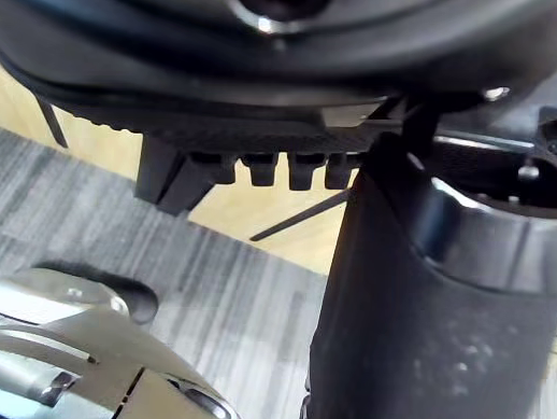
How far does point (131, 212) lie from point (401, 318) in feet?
2.232

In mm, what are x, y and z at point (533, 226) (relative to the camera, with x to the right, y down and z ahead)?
(35, 2, 43)

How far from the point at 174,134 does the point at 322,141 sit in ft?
0.111

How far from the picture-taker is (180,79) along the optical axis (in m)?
0.051

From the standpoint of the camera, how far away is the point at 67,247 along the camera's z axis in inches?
23.69

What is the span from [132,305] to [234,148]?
630 mm

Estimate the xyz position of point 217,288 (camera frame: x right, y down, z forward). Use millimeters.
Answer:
(-135, 175, 715)

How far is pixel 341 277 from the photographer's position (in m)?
0.068

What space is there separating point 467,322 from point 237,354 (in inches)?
29.33

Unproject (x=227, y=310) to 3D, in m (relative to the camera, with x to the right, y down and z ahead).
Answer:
(-0.114, 0.226, 0.719)

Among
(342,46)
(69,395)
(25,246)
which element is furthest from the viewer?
(25,246)

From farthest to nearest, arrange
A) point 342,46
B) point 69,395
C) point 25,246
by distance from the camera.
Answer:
point 25,246
point 69,395
point 342,46

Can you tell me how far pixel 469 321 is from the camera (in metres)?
0.050

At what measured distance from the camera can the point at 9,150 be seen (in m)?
0.595

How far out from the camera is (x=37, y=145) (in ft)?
2.009

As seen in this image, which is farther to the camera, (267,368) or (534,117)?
(267,368)

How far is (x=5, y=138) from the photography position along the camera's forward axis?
1.956 ft

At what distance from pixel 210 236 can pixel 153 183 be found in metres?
0.613

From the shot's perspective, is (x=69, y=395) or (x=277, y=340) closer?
(x=69, y=395)

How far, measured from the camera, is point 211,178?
0.104 metres

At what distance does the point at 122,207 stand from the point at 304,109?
67.2cm

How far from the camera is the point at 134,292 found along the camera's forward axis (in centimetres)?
63.0

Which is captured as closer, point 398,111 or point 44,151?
point 398,111
